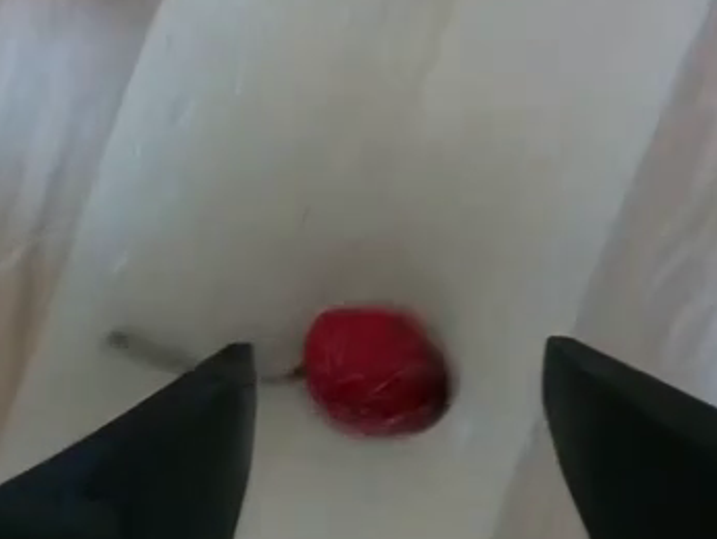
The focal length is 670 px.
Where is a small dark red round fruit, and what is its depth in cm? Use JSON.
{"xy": [376, 367], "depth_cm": 10.5}
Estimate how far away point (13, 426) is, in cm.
11.1
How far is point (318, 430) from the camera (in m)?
0.12
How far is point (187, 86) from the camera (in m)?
0.11
